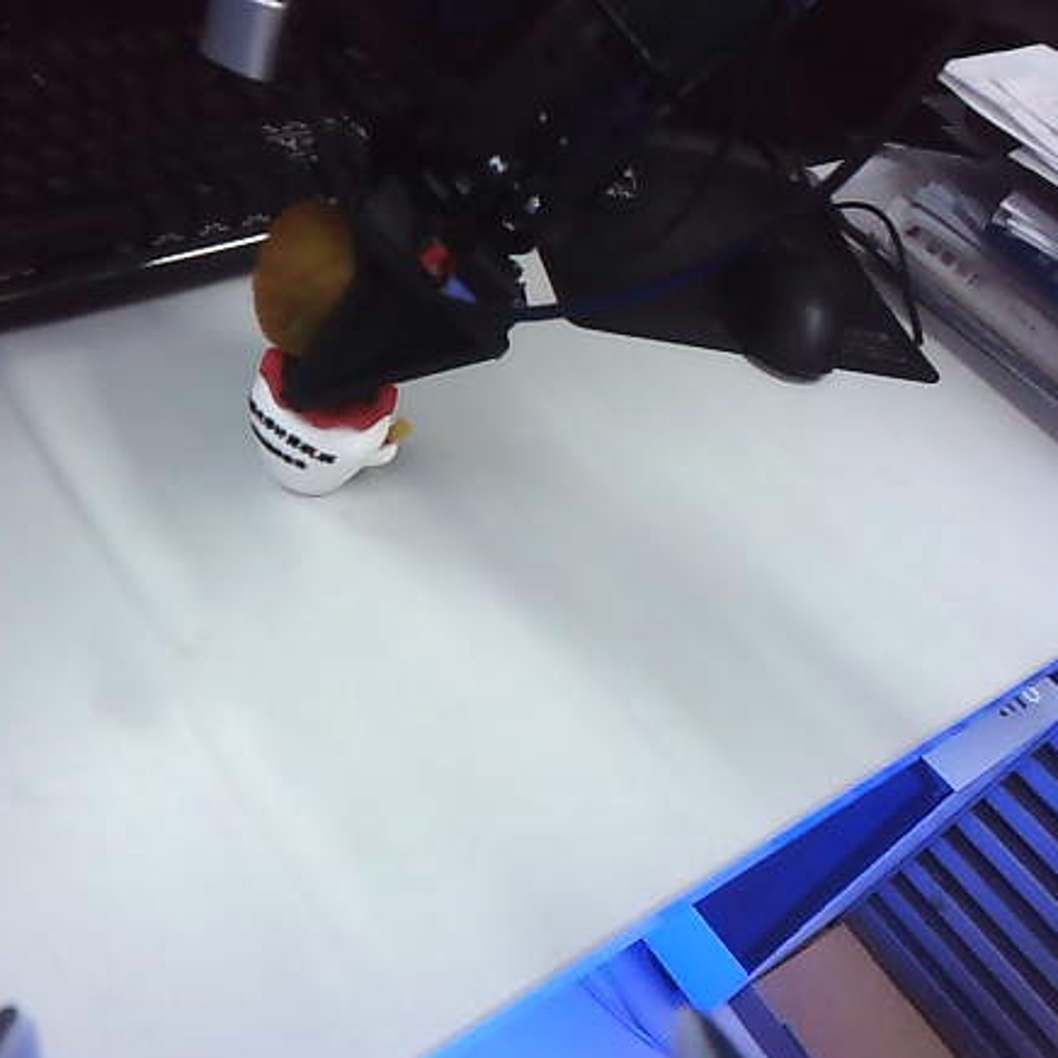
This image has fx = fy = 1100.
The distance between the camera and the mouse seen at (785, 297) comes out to 61.5 cm.
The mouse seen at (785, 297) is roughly 6.6 cm across.
